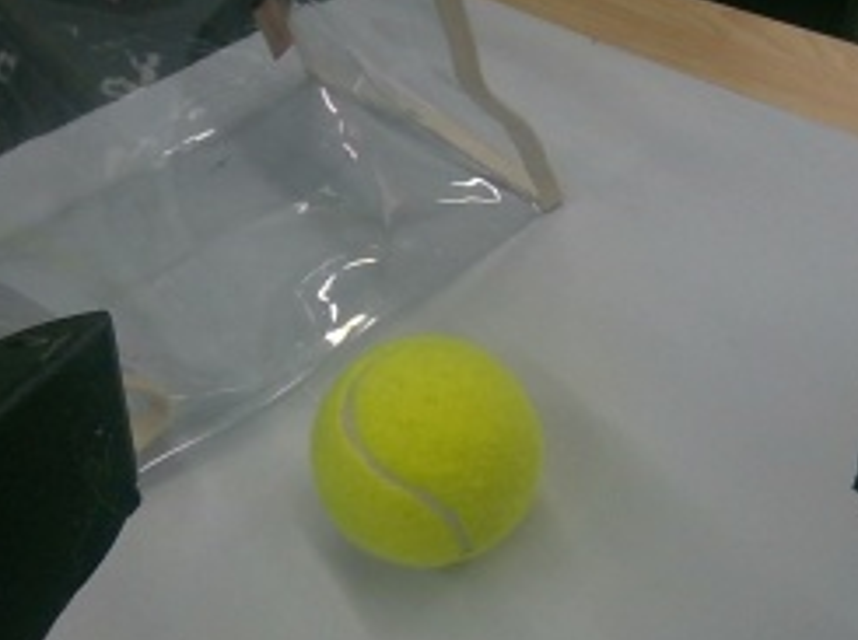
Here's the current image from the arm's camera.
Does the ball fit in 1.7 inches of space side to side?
no

